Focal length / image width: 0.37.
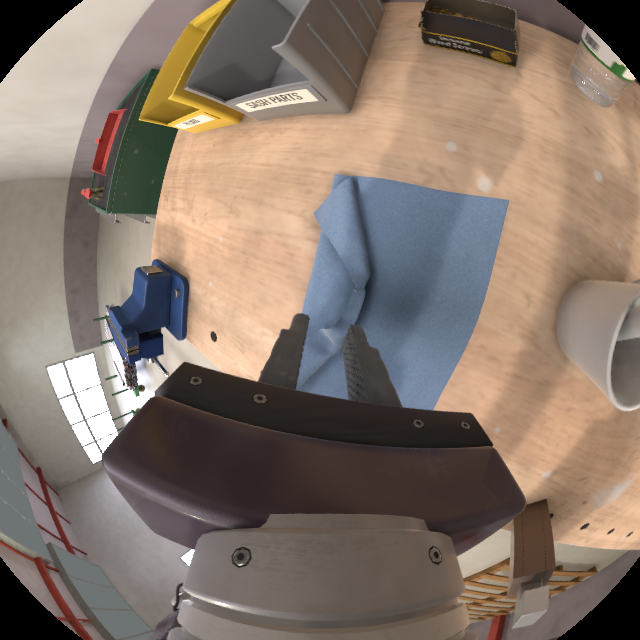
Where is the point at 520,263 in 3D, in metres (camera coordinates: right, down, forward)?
(0.172, -0.048, 0.151)

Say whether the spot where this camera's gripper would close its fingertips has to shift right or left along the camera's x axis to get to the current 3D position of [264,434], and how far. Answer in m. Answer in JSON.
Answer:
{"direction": "left", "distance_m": 0.018}

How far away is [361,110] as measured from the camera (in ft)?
0.606

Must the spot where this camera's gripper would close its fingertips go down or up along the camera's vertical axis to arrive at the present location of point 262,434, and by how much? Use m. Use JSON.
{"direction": "down", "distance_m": 0.017}

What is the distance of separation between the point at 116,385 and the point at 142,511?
28.449 feet

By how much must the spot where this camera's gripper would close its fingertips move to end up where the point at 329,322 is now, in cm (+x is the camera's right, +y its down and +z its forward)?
(0.5, -0.8, 6.7)

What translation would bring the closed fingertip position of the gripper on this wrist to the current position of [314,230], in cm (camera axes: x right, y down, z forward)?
(-1.1, -10.6, 5.7)

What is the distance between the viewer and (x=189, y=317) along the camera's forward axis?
1.307 feet

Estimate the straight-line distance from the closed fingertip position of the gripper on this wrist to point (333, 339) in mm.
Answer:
54

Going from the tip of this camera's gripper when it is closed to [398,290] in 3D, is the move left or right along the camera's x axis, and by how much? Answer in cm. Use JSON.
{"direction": "right", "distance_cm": 6.7}

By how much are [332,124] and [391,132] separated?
0.070 metres

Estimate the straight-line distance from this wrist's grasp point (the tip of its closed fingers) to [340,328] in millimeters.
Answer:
44

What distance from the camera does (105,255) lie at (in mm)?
3802

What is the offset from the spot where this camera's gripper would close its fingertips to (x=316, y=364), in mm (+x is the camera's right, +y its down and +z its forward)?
(-9, 37, 69)

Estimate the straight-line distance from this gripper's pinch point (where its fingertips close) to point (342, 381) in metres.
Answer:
0.097

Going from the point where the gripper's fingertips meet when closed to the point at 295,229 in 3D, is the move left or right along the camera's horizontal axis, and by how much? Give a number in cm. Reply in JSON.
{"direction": "left", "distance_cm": 3.2}

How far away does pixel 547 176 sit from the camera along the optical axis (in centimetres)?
11.5

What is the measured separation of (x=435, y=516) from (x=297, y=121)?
0.345m

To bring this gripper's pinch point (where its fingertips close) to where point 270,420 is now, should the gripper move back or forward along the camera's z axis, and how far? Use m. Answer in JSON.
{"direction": "back", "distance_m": 0.127}

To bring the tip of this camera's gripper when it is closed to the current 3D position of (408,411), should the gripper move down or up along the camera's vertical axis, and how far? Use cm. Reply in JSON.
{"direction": "down", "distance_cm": 2.1}
